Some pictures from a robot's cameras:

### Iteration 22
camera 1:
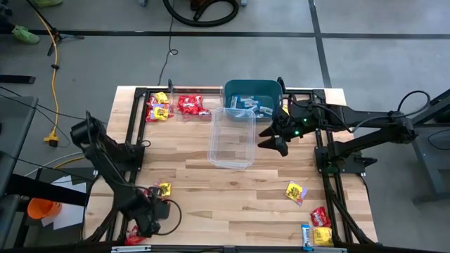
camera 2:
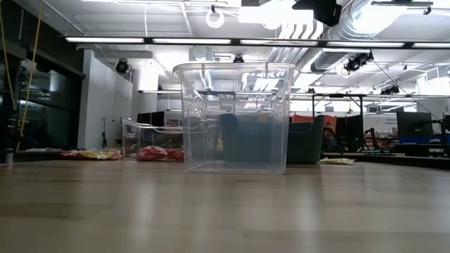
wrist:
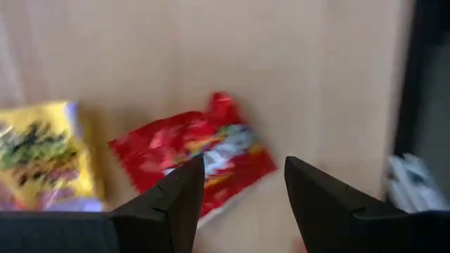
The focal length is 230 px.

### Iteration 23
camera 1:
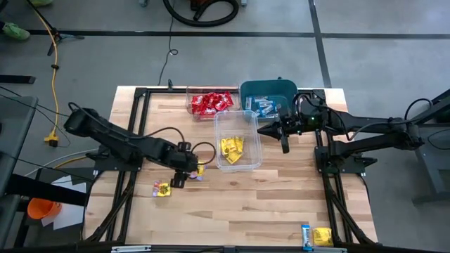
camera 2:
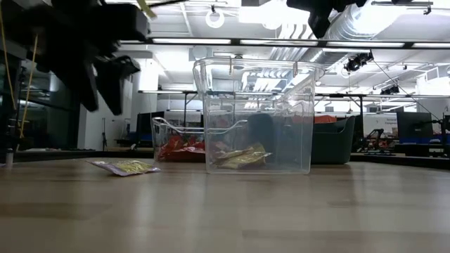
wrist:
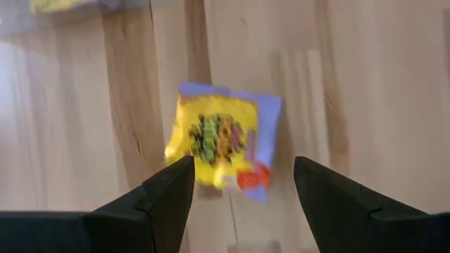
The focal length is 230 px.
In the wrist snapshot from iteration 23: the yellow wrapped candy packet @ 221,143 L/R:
left
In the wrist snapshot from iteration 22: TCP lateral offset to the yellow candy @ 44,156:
left: 11 centimetres
